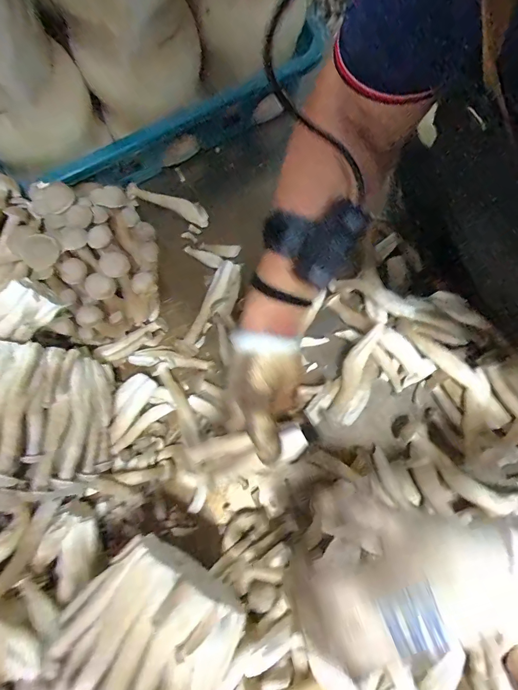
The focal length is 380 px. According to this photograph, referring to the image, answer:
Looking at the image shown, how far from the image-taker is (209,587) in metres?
0.37

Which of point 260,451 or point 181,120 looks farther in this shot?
point 181,120

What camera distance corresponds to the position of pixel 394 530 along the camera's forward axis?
0.25 metres

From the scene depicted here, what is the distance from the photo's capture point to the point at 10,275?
373 millimetres

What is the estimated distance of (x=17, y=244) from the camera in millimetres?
341

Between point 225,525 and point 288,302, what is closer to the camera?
point 288,302

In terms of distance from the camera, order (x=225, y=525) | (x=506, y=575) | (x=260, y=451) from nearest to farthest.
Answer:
(x=506, y=575)
(x=260, y=451)
(x=225, y=525)

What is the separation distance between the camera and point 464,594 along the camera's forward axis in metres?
0.22

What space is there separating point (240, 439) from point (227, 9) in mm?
438

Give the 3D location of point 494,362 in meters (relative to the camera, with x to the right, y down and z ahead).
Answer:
(0.253, 0.019, 0.404)

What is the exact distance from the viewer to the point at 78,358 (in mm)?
378

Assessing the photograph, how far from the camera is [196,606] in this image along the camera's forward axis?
0.912ft

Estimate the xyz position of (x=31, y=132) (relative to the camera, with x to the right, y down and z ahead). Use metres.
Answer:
(-0.225, -0.210, 0.371)

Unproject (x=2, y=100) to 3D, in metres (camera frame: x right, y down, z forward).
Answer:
(-0.224, -0.213, 0.327)

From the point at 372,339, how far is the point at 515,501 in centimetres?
22.7

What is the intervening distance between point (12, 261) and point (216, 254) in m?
0.22

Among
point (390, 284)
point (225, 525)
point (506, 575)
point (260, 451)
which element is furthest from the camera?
point (390, 284)

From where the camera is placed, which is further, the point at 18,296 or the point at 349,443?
the point at 349,443

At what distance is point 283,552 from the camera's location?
0.36 m

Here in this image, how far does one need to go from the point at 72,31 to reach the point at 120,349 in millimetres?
298

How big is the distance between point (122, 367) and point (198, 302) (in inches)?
4.84

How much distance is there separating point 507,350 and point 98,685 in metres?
0.47

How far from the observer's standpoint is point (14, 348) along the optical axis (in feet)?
1.16
